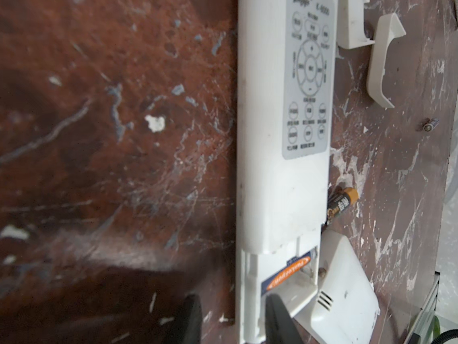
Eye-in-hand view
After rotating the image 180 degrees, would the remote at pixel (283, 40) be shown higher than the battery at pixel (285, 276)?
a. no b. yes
a.
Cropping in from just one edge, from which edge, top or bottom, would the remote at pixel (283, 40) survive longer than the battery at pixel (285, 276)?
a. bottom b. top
a.
